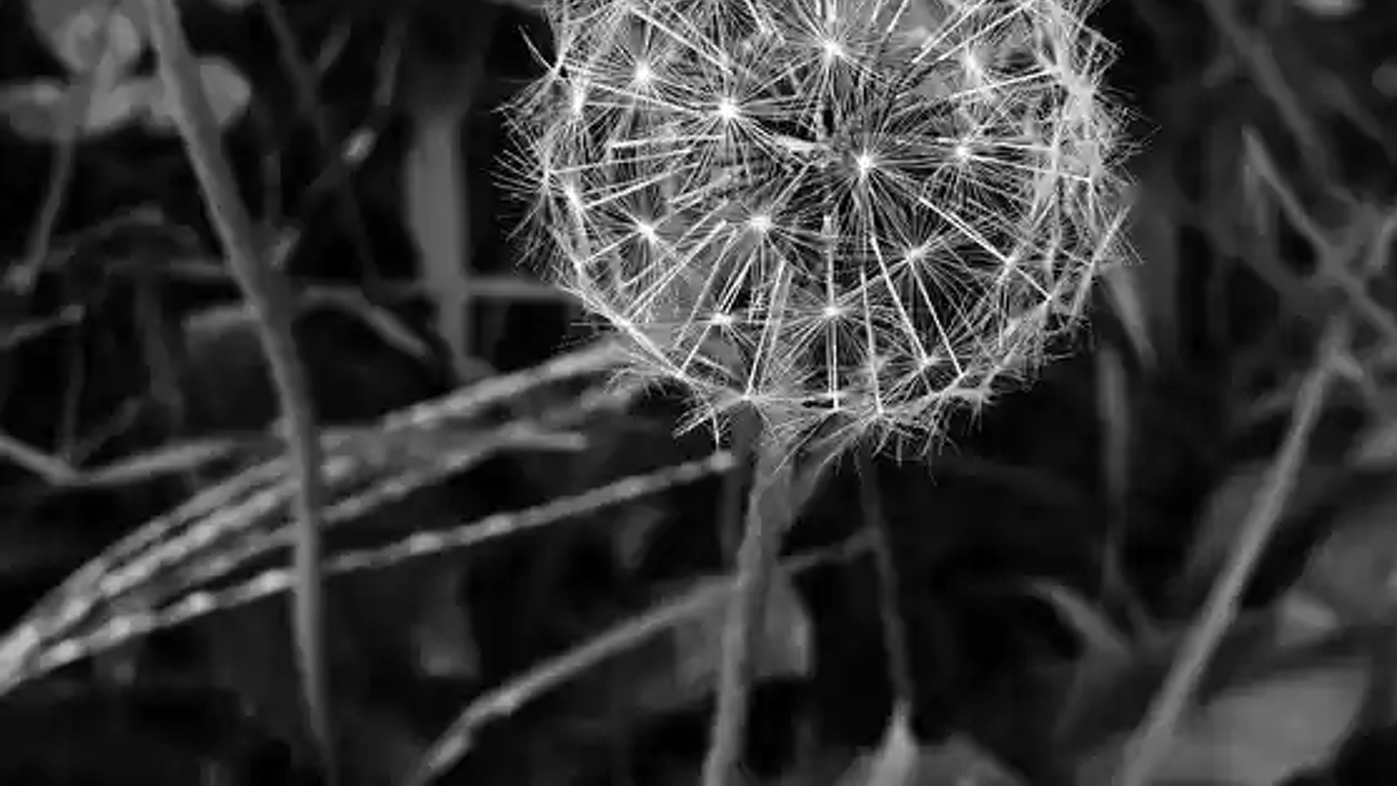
Let's figure out how wide the leaf near (x=441, y=204) is.
Answer: A gripper closing on the leaf near (x=441, y=204) needs an opening of about 0.2 inches.
Which of the dandelion seed and the leaf near (x=441, y=204) is at the greater distance from the camera?
Answer: Of the dandelion seed and the leaf near (x=441, y=204), the one with the larger depth is the leaf.
What's the biggest dimension of the leaf near (x=441, y=204)?
Answer: Along its longest axis, the leaf near (x=441, y=204) measures 1.1 inches.
